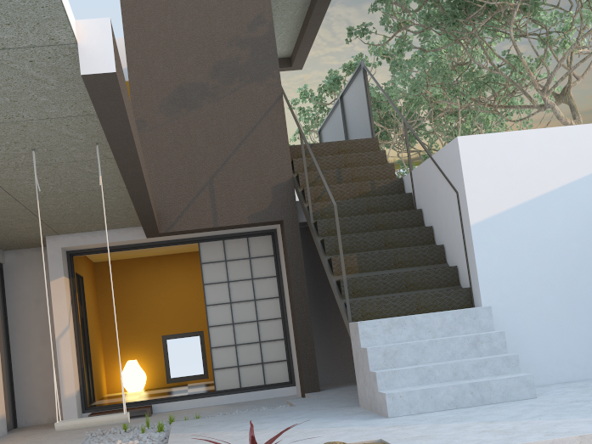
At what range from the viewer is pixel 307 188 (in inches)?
311

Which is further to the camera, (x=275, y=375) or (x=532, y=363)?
(x=275, y=375)

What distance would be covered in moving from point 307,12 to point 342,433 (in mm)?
7364

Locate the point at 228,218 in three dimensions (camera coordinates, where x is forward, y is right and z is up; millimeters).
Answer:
(8512, -775, 37)

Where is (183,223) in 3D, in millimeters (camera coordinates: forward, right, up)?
(8427, -1277, -20)

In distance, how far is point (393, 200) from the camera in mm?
8064

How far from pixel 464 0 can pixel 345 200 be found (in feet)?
9.45

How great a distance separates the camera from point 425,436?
14.8 ft

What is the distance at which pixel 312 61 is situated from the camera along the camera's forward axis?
2165 cm

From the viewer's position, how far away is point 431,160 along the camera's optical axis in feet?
24.5

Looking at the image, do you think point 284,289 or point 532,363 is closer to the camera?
point 532,363

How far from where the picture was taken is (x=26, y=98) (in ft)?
13.1

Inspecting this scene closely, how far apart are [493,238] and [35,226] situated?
4588 millimetres

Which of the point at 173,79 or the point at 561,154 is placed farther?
the point at 173,79

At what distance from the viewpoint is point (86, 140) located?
16.1ft

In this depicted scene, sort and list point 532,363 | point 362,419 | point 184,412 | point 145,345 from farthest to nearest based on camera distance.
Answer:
point 145,345 > point 184,412 > point 532,363 > point 362,419

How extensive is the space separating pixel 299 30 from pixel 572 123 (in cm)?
434

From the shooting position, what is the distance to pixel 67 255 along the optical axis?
8844mm

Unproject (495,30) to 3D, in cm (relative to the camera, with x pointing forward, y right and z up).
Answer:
(1027, 264, 252)

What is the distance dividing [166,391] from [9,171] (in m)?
5.63

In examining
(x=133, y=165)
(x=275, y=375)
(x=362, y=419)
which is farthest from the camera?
(x=275, y=375)

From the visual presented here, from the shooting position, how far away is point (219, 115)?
868 centimetres

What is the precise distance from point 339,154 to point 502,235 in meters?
2.89
